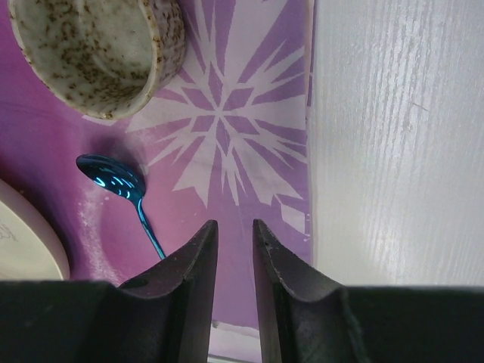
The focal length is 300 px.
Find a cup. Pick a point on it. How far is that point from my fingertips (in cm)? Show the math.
Where the fingertips would meet: pixel (234, 224), depth ≈ 14.9 cm
Cup: pixel (103, 54), depth ≈ 16.4 cm
Ahead = object depth - fingertip depth = 16.4 - 14.9 = 1.5 cm
Right of the fingertips ≈ -7.4 cm
Down from the fingertips ≈ -9.3 cm
Straight-line distance = √(ahead² + right² + down²) = √(1.5² + (-7.4)² + (-9.3)²) = 12.0 cm
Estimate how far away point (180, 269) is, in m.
0.084
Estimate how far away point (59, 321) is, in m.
0.031
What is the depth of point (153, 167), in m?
0.204
